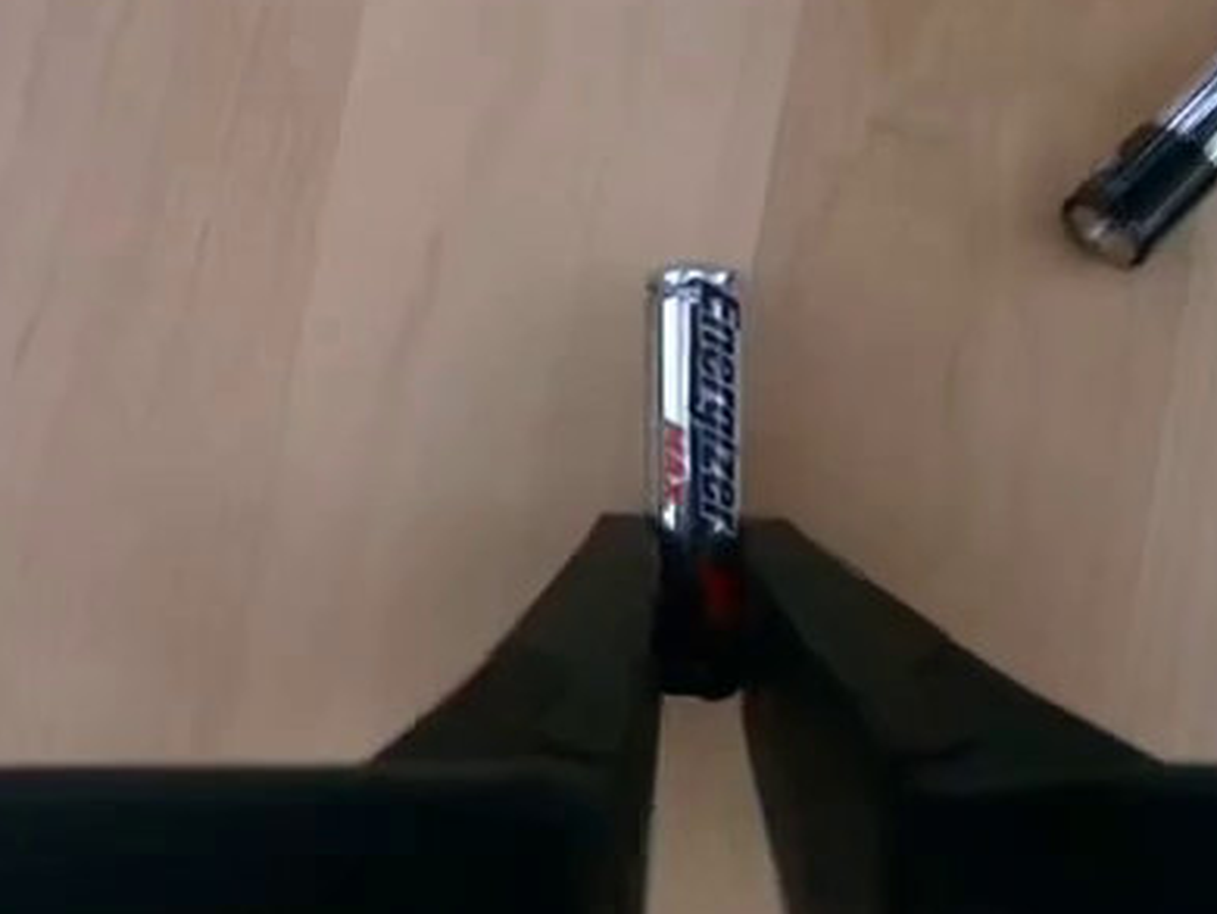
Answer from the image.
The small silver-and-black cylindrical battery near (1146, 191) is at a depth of 83 mm.
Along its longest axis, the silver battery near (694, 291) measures 23 mm.
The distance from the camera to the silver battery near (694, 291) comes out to 82 mm.
